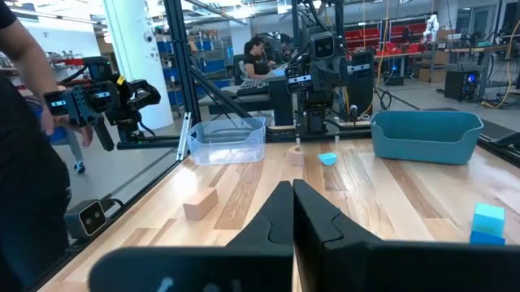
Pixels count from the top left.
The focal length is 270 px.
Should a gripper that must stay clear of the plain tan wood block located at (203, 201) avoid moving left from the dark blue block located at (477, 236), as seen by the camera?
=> Yes
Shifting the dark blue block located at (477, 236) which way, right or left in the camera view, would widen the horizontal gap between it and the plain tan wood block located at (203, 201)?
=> Right
